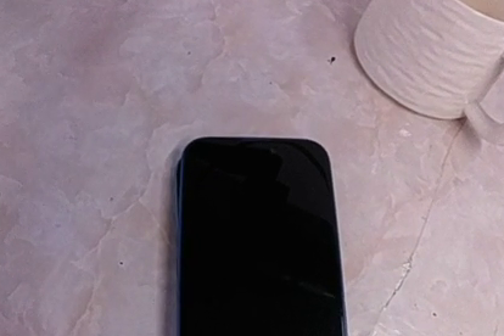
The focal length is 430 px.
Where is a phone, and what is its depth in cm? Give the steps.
Pixel: (258, 297)
Edge pixels: (177, 302), (344, 300)
Size in the image = sqrt((344 - 177)^2 + (302 - 300)^2) = 167 px
Actual size ≈ 7.3 cm
Distance from the camera = focal length * actual size / size in the image = 430 * 7.3 / 167 = 18.8 cm
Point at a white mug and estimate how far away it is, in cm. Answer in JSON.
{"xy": [447, 23], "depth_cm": 19.8}
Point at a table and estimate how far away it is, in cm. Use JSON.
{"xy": [22, 151], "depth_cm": 21.0}
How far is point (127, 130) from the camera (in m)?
0.22
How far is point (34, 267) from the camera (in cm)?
18.5
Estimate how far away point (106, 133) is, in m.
0.22
